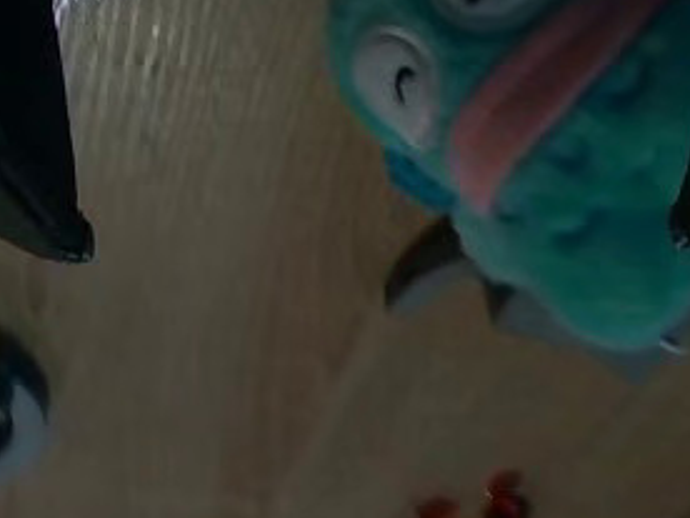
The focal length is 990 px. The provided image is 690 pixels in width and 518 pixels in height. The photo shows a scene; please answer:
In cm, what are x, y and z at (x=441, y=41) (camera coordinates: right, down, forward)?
(1.6, -3.6, 16.9)

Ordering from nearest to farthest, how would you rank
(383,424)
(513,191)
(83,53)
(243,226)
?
1. (513,191)
2. (83,53)
3. (243,226)
4. (383,424)

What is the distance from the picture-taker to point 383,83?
0.185 metres

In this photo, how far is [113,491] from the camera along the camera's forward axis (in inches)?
13.18

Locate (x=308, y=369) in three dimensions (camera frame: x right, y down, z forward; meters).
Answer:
(-0.012, 0.034, 0.302)

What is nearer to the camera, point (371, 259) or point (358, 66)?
point (358, 66)

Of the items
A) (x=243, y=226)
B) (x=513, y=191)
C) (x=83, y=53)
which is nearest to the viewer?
(x=513, y=191)

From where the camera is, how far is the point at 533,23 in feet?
0.532

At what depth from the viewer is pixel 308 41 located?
221 mm

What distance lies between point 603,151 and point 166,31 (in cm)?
10.0

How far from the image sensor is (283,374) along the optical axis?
301 millimetres

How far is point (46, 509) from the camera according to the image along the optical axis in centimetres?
33.7

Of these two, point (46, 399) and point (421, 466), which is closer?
point (46, 399)

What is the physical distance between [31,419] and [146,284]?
6.0 cm

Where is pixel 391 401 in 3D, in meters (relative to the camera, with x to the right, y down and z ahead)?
(0.014, 0.046, 0.318)

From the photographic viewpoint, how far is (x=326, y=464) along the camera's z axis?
0.340 meters

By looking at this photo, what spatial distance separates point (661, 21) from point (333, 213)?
4.60 inches

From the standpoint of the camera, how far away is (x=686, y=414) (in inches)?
13.55

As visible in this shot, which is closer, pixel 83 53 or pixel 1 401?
pixel 83 53

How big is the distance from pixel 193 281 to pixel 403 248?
0.189ft

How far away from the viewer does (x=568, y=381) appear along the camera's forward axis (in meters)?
0.322

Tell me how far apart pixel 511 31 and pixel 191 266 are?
0.417 feet

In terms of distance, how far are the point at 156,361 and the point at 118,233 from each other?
5.2 cm
